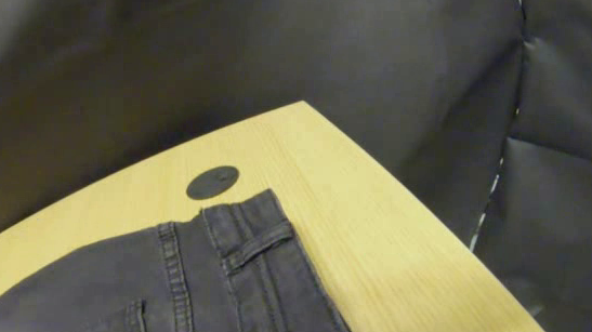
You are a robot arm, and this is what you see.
the worktop at (405, 238) distance to camera:
0.18 metres
the jeans at (166, 324) range from camera:
0.15 metres
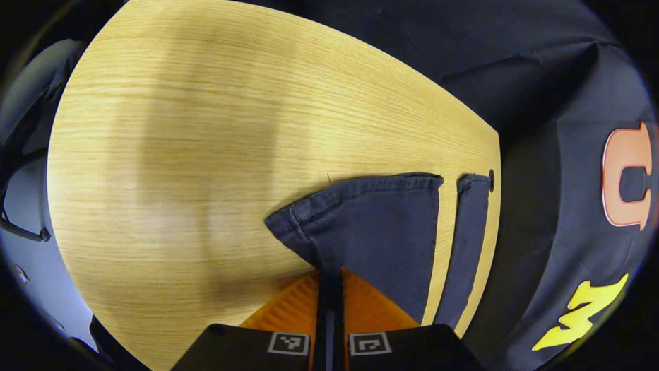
the pale wooden counter at (182, 136) distance to camera:
0.09 metres
the spot at (396, 329) range from camera:
0.07 metres
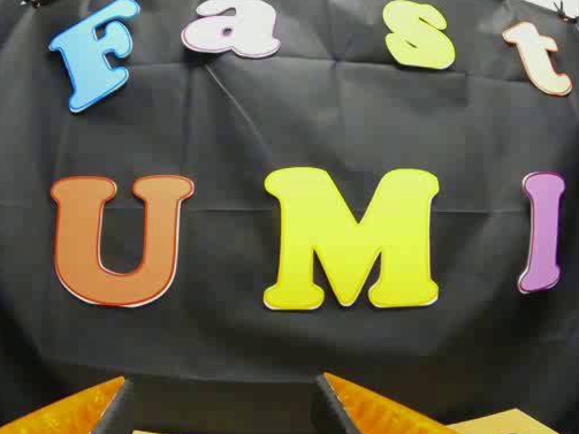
the spot at (264, 237) distance to camera:
0.60 metres
the spot at (71, 309) range from camera:
0.54 metres
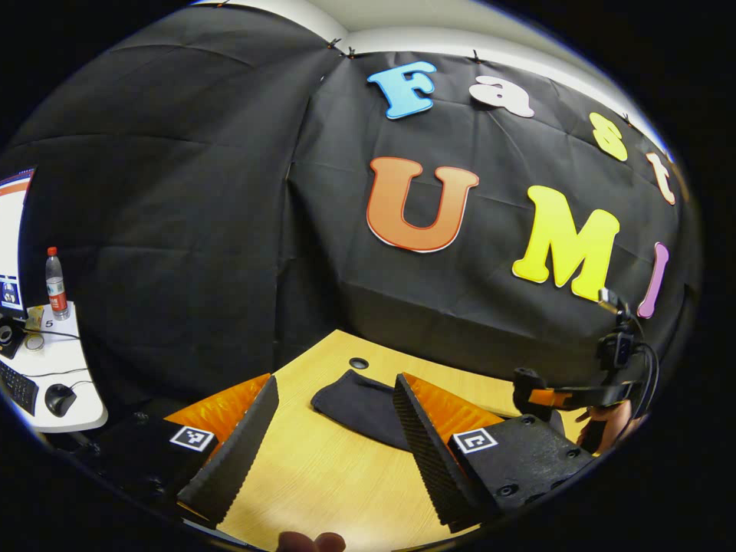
the spot at (145, 305) distance to camera:
0.45 metres
the spot at (366, 194) range from camera:
0.68 metres
